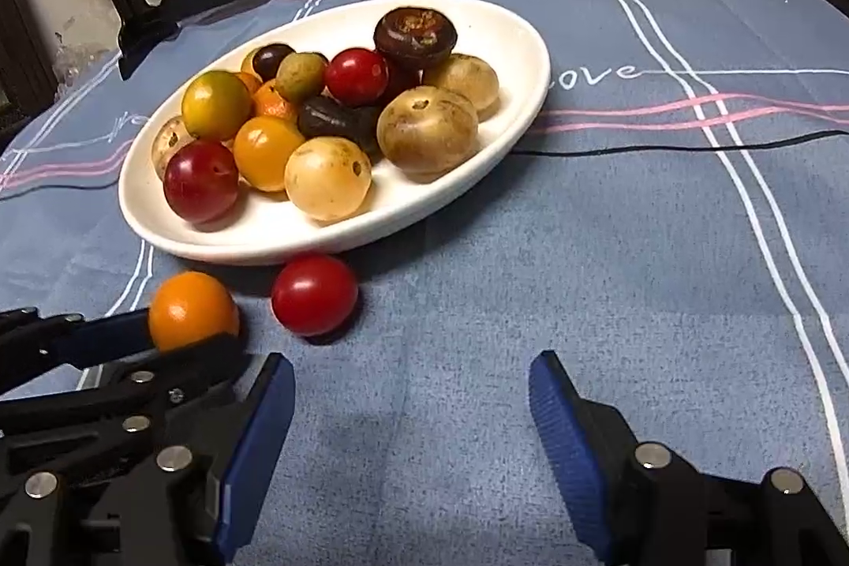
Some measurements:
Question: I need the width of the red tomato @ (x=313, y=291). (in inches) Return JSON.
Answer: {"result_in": 1.3}

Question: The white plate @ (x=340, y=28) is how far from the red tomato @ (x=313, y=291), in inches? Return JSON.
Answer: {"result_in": 9.8}

